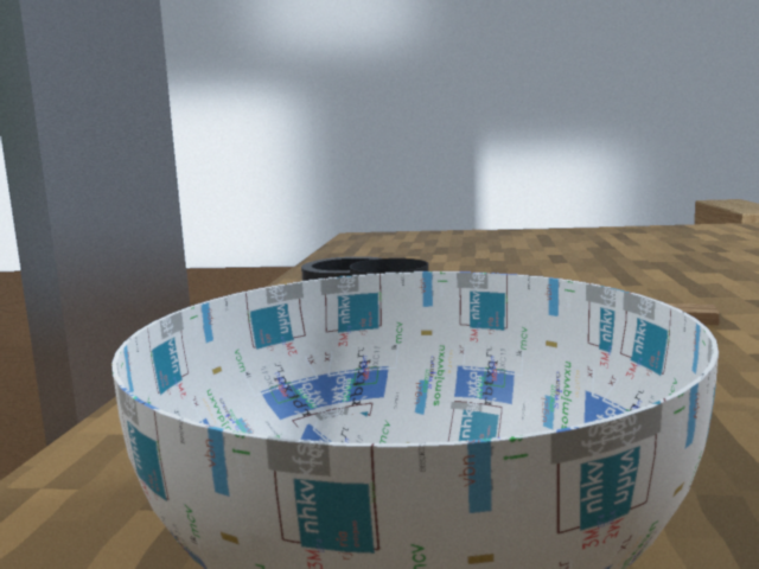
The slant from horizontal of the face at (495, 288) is 89°.
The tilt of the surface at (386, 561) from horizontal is 76°.
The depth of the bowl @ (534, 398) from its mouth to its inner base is 10.1 cm.
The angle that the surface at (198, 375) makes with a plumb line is 13°.
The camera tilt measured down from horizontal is 12°.
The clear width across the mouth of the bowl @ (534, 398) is 22.4 cm.
